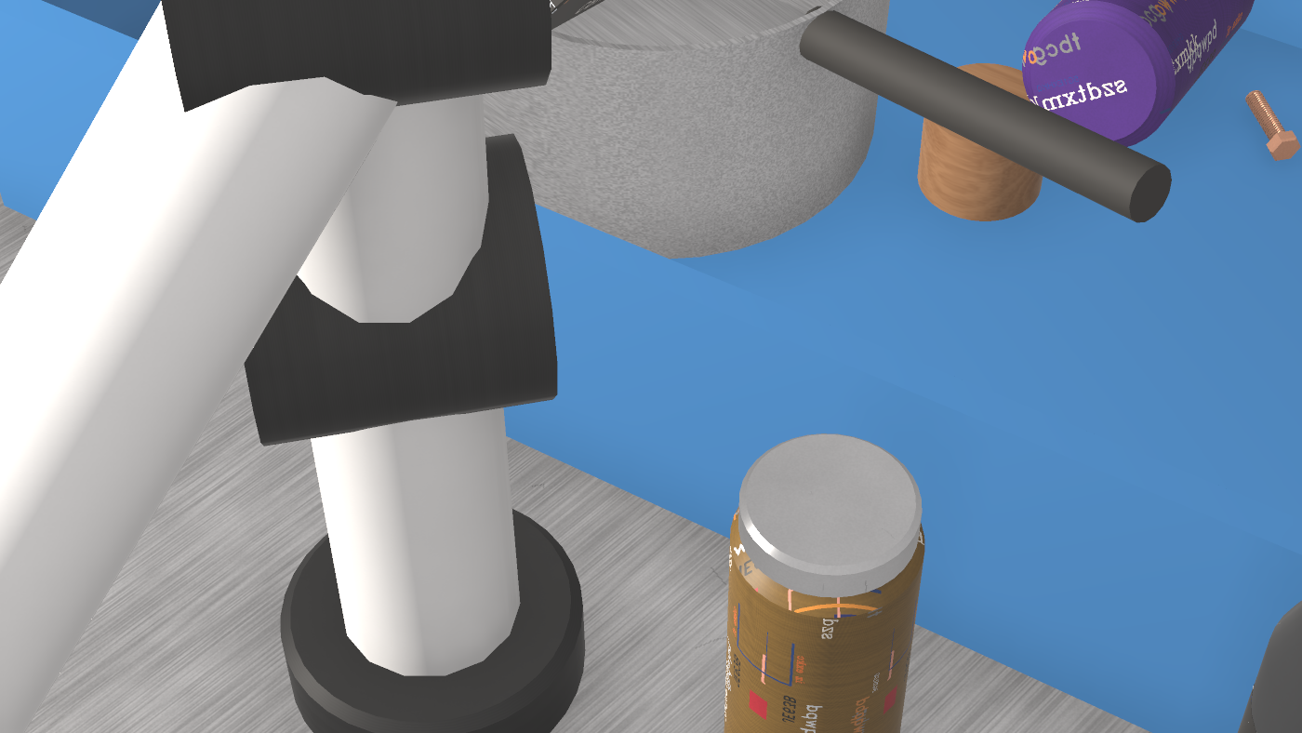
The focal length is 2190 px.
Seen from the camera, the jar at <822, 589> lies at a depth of 660mm.
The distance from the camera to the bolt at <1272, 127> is 972mm.
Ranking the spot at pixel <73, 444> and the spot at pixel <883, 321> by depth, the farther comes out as the spot at pixel <883, 321>.
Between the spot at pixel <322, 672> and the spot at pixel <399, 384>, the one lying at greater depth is the spot at pixel <322, 672>.
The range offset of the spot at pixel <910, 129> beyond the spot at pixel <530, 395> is 341mm.
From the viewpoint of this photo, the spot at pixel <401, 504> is 681mm away.
